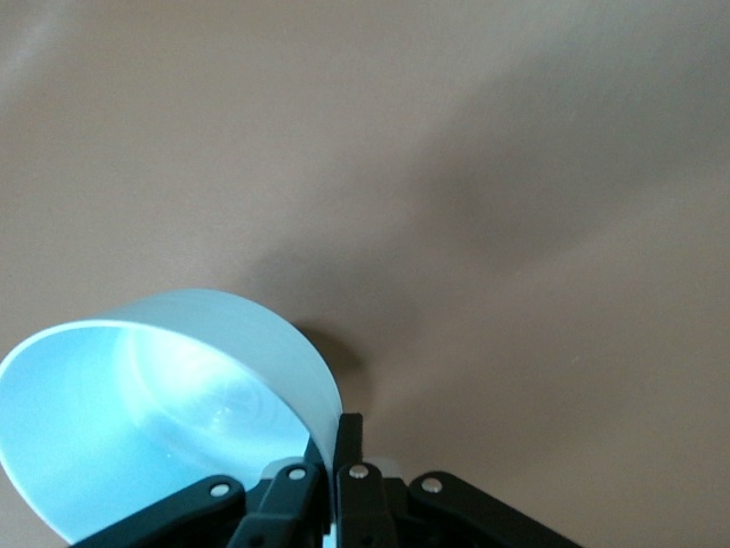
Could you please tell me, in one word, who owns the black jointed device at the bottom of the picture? Unknown
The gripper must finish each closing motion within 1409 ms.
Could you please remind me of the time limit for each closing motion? 1409 ms
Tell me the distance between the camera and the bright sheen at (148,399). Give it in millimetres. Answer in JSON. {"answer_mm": 180}
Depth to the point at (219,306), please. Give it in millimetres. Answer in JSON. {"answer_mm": 137}
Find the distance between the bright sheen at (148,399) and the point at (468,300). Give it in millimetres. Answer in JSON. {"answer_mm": 235}
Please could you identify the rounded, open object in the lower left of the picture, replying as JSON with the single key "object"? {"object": "cup"}
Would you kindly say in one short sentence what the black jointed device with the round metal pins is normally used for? It is normally used for gripping and holding objects.
